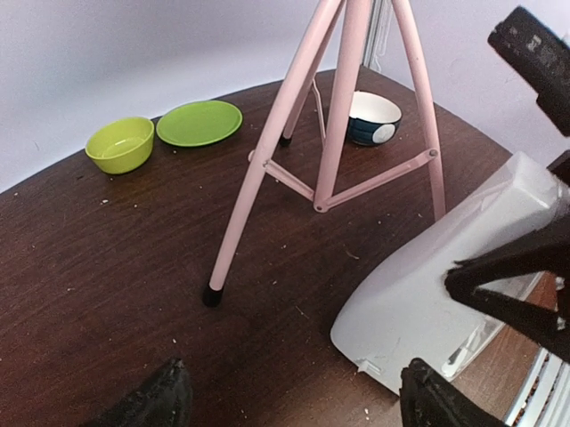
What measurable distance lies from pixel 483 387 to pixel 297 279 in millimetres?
239

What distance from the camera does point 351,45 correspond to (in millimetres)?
206

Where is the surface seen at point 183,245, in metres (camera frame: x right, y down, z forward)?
(-0.129, 0.026, 0.335)

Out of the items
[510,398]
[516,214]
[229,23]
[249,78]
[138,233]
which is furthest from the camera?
[249,78]

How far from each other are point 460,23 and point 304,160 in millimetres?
568

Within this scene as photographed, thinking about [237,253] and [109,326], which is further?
[237,253]

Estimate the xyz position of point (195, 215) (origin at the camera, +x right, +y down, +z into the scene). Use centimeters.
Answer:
(-12.3, -0.9, 36.5)

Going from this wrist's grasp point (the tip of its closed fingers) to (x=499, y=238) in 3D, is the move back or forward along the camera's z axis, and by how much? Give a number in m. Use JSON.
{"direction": "forward", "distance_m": 0.024}

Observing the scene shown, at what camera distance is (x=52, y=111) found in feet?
1.28

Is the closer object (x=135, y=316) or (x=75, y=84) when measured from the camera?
(x=135, y=316)

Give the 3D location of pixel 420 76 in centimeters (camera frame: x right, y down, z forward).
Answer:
(10.3, -11.7, 20.7)

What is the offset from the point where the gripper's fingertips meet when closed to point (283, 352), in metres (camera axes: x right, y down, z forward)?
(-0.010, 0.070, 0.172)

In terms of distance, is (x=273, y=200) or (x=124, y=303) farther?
(x=273, y=200)

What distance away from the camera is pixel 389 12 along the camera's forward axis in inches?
26.69

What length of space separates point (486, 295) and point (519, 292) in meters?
0.02

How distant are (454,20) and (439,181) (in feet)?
1.96

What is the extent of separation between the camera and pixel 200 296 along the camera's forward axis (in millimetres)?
295

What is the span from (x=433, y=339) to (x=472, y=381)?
159 mm

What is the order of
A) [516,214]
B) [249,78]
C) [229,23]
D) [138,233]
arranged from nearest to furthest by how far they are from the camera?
[516,214] < [138,233] < [229,23] < [249,78]

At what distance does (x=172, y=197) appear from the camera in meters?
0.38

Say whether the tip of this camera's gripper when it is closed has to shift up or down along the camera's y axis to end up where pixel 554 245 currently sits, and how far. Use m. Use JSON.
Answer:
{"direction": "up", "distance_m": 0.045}

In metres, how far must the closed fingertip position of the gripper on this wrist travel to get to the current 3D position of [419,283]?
0.10

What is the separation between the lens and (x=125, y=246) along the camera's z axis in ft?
1.07

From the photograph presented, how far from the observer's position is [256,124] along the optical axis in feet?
1.68

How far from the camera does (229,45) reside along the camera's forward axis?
546 millimetres

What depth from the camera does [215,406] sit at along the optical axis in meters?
0.23
